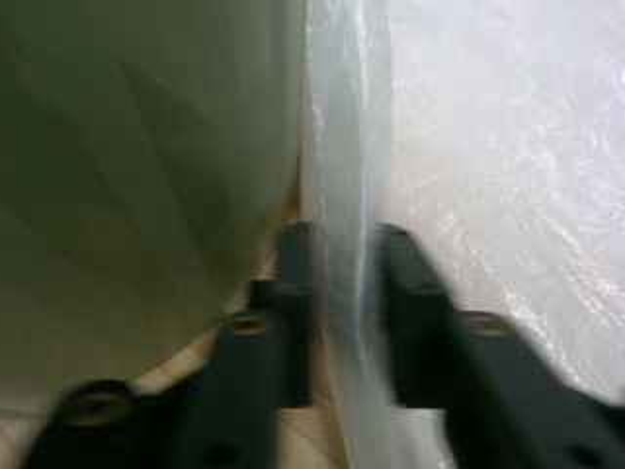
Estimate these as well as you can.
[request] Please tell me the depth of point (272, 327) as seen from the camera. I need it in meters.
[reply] 0.069 m
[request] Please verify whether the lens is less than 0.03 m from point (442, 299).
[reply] no
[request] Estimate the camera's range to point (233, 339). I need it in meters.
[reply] 0.066 m
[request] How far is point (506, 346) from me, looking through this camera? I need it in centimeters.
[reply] 6.4 cm
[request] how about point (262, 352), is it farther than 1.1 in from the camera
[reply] yes
